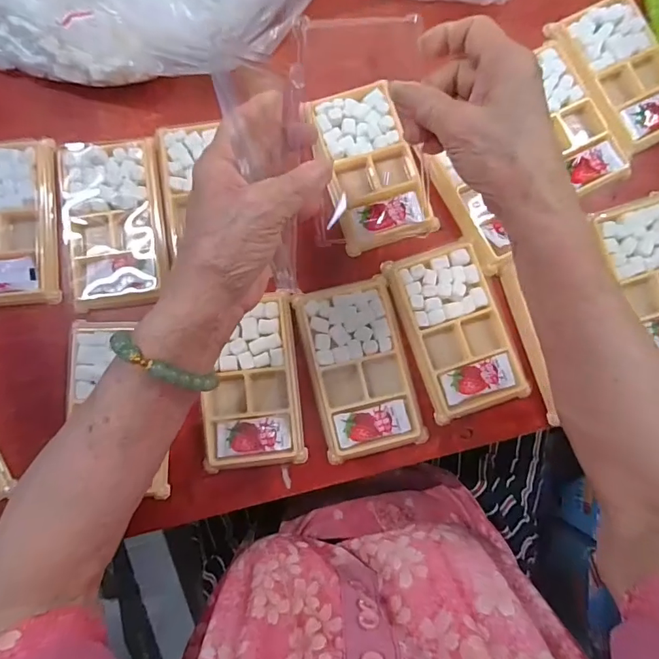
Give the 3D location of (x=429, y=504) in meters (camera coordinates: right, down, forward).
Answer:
(0.098, 0.172, 0.442)

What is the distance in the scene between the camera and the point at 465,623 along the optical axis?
10.66 inches

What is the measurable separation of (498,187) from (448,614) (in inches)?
10.20

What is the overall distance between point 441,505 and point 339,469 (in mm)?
145

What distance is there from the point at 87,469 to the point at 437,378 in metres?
0.249

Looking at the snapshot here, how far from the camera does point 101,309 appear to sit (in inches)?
14.73

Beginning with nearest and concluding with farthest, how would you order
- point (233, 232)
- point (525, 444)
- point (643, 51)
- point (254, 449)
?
point (233, 232), point (254, 449), point (643, 51), point (525, 444)

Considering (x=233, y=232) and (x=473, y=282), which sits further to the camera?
(x=473, y=282)

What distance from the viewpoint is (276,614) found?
0.308 meters

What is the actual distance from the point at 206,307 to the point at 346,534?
26.8 centimetres

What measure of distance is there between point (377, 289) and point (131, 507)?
0.775 feet

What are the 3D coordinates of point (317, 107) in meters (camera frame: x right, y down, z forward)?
(-0.010, -0.186, 0.377)

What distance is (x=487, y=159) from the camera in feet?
0.801

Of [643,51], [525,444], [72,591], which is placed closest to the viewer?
[72,591]

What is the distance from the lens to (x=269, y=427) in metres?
0.354

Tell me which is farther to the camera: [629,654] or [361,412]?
[361,412]

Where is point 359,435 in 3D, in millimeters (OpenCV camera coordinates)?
(24, 83, 352)

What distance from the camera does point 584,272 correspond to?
0.806ft

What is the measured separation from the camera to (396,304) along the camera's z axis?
1.212 ft

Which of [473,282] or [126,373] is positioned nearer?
[126,373]

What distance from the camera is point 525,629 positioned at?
270 mm

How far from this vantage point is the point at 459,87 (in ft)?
0.932

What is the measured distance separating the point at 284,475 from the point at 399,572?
110 millimetres
